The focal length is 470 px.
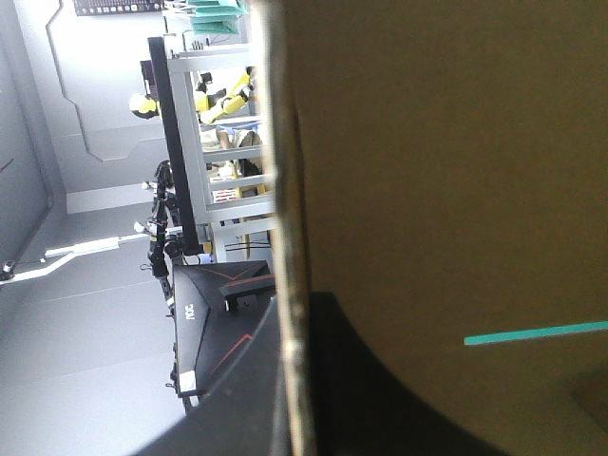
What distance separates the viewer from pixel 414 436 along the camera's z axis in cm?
6.1

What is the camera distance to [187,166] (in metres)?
2.188

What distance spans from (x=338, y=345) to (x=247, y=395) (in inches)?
0.88

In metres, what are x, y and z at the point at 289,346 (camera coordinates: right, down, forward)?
(-0.002, 0.027, 0.089)

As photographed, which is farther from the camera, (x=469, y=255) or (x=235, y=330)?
(x=235, y=330)

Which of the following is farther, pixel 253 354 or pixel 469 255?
pixel 469 255

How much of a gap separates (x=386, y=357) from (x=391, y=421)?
10.3 centimetres

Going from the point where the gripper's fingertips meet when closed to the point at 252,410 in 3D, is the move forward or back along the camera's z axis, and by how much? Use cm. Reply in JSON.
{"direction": "back", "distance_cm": 5.1}

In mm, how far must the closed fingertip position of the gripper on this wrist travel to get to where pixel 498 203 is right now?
74

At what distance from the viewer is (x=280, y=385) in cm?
7.7

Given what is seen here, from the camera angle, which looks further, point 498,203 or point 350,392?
point 498,203

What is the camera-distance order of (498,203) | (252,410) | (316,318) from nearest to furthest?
(252,410) → (316,318) → (498,203)

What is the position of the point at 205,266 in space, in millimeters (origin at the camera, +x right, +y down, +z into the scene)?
(-466, 306, 2317)

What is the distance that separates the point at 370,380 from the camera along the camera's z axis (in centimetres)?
7.7

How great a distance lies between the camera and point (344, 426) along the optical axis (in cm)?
6.5

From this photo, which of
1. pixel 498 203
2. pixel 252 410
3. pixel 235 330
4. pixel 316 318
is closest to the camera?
pixel 252 410

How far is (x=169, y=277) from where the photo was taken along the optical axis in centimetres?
255.3

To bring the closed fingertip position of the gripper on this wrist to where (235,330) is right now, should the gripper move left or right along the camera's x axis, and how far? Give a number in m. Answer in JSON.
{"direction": "left", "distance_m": 0.254}

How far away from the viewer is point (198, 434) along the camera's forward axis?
2.47 inches

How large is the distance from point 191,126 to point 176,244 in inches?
28.64

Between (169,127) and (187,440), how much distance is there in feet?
6.956

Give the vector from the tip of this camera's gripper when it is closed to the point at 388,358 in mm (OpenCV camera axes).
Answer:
(29, 22, 44)

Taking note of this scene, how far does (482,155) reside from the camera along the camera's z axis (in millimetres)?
144

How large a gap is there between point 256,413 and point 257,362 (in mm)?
16

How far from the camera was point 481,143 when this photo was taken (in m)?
0.144

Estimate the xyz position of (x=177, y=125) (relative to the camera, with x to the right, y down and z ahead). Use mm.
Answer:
(-546, -350, 2090)
